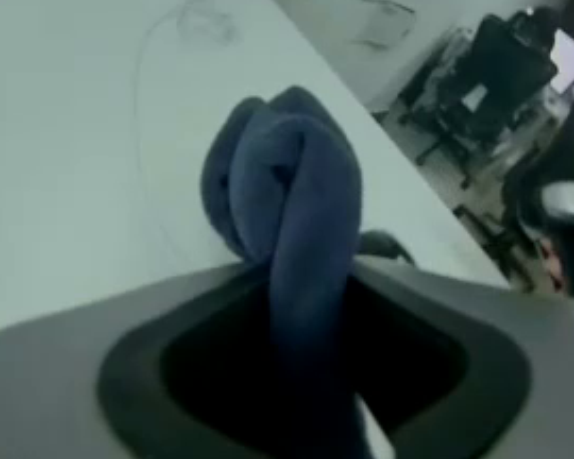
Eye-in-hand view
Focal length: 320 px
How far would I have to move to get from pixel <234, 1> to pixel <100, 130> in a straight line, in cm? approx 36.7 centimetres
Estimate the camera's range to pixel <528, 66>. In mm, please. Depth: 1160 millimetres.
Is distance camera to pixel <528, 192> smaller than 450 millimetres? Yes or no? no
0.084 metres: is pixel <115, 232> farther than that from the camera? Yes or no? yes
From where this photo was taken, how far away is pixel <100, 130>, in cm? 22.5 centimetres or so.
